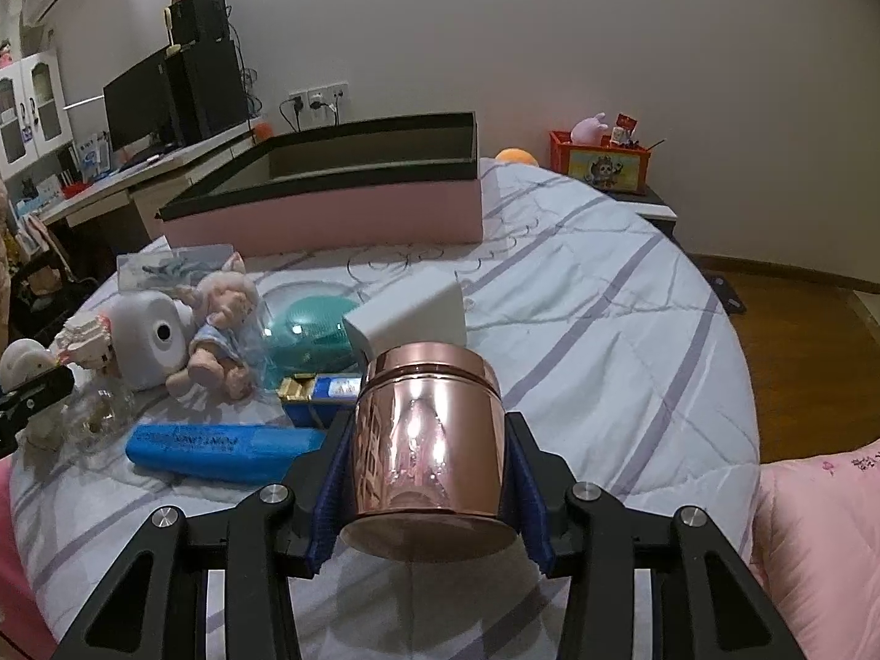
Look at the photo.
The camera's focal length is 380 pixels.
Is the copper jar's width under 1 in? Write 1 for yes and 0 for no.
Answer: 0
